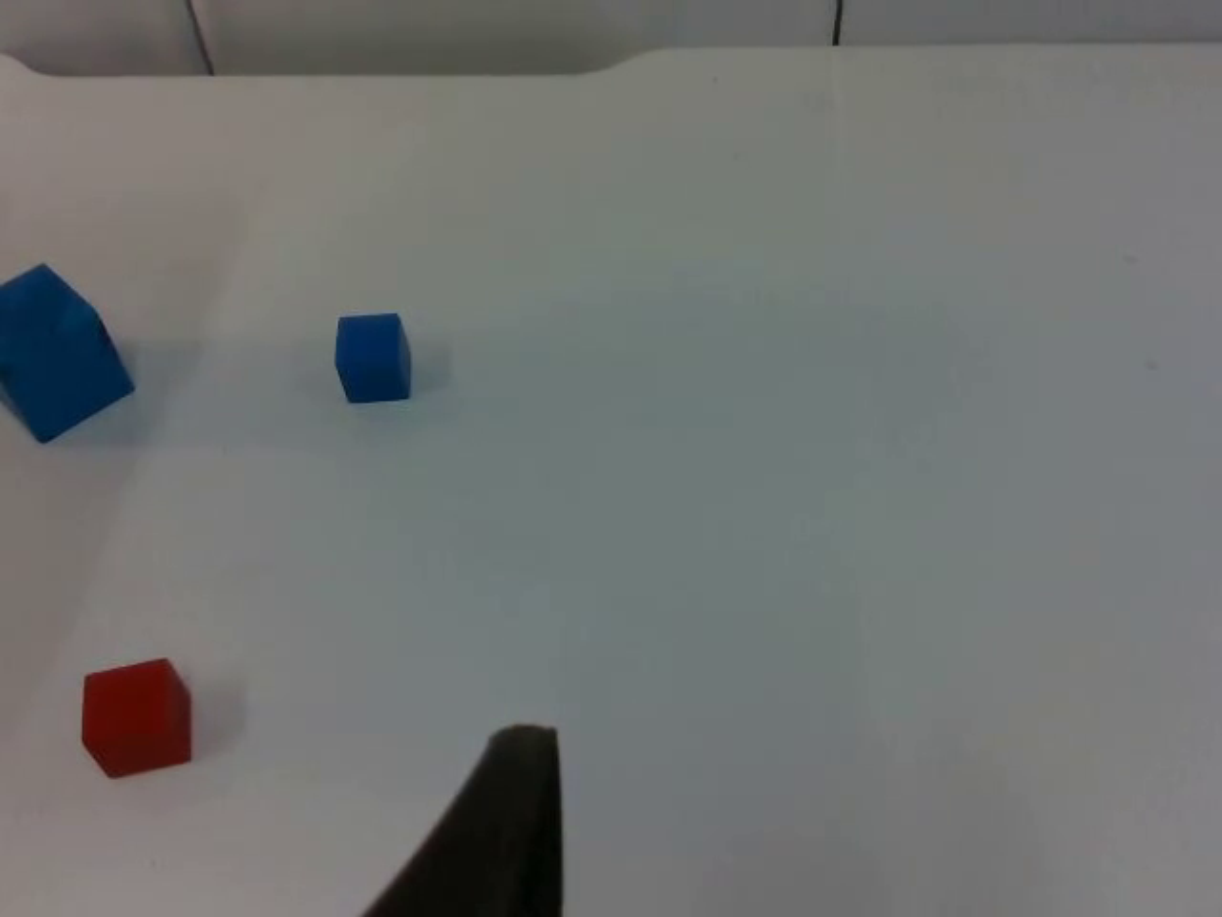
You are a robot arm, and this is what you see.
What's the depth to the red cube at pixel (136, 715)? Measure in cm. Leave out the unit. 41.2
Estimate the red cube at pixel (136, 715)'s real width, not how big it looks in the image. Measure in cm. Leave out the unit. 3.9
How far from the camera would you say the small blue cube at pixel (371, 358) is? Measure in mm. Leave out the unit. 525
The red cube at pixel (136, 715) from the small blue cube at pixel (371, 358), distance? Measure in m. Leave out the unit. 0.188
